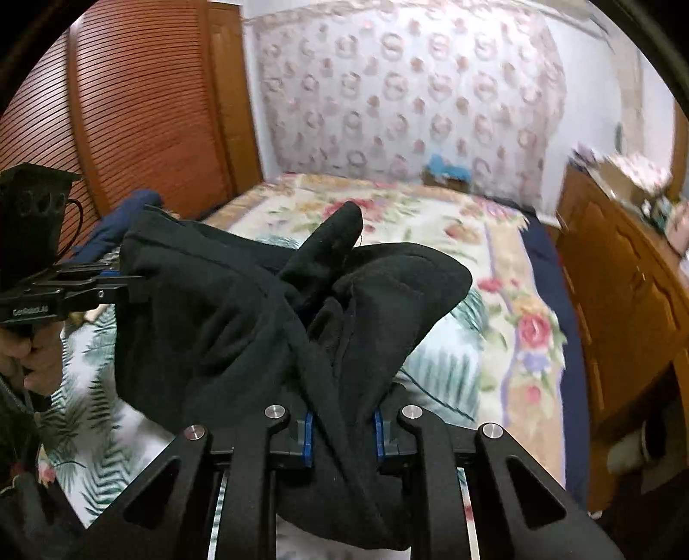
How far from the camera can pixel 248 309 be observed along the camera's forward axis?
13.2cm

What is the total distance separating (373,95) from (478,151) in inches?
31.44

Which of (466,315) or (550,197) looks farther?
(550,197)

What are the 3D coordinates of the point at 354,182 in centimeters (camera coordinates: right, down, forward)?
(4.7, -57.0, 123.5)

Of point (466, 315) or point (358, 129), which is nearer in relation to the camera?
point (466, 315)

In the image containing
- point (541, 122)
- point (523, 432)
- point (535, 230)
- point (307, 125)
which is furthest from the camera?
point (307, 125)

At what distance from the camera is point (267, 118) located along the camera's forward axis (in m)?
1.74

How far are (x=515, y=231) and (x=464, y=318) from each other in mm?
870

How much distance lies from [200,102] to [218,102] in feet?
0.37

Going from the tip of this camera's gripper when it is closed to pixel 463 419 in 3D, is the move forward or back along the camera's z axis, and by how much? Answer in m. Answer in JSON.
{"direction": "forward", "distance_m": 0.070}

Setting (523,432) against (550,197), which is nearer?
(523,432)

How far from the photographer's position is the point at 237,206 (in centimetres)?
104.2

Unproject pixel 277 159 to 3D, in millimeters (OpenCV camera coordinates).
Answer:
(-557, -1158, 1987)

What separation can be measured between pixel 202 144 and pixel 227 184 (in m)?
0.27

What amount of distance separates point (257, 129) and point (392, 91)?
111.3 cm

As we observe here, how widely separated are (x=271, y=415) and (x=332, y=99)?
2044mm

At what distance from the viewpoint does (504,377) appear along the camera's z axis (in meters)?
0.46

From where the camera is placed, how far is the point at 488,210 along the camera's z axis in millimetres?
1026

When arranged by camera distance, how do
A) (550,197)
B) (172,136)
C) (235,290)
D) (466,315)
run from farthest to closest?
(550,197), (172,136), (466,315), (235,290)

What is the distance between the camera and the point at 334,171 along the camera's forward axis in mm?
1918

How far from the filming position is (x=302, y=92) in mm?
1530

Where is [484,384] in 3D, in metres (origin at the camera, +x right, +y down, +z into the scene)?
(0.270, 0.168, 0.452)

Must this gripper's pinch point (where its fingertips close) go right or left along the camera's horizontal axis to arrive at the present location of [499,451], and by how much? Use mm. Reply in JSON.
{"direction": "right", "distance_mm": 41}

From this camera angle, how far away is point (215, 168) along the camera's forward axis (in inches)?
42.16

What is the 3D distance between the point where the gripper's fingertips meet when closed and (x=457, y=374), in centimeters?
15.1

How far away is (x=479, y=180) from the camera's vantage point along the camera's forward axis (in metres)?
1.55

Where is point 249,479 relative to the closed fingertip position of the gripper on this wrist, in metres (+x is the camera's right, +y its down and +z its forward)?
(-0.023, 0.006, -0.080)
